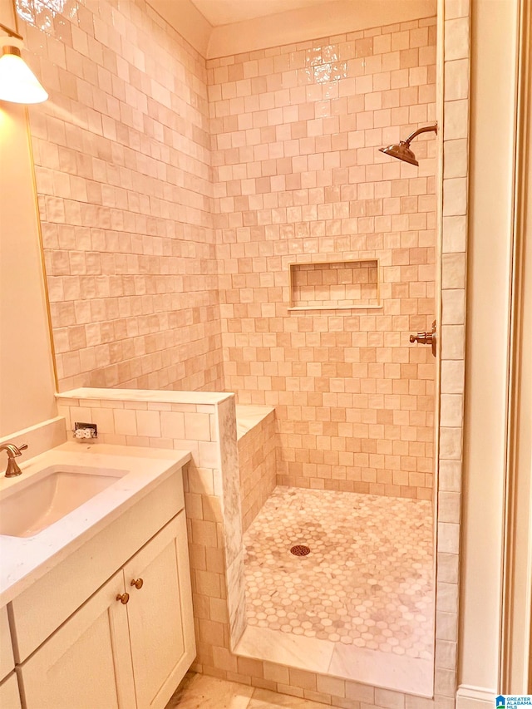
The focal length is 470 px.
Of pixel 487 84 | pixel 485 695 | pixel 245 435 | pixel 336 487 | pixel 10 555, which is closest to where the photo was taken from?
pixel 10 555

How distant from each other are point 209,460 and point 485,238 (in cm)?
114

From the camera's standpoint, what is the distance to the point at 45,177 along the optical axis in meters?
1.78

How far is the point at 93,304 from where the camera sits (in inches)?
81.0

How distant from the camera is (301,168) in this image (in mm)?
3029

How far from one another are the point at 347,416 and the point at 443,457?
1.72m

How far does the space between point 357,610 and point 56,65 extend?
2.58 metres

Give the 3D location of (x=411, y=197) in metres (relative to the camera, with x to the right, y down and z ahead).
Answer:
(0.88, -0.95, 2.84)

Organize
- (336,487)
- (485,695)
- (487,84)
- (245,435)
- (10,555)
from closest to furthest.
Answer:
(10,555)
(487,84)
(485,695)
(245,435)
(336,487)

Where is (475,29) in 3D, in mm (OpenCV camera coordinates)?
(574, -893, 1288)

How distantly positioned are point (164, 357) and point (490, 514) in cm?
180

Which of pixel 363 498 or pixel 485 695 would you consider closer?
pixel 485 695

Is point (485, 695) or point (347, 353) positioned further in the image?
point (347, 353)

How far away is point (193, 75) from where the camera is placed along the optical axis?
2957 millimetres

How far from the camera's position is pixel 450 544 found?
150cm

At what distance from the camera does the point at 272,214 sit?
315 centimetres

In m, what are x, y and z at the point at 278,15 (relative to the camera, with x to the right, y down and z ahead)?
(0.08, -2.09, 2.89)

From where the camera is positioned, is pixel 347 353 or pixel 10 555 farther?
pixel 347 353

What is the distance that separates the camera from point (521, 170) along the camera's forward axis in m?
1.28

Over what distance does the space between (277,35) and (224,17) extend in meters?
0.34

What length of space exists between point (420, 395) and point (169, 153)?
2113 mm

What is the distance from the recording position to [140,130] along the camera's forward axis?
7.88 ft

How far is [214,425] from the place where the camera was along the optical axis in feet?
5.36
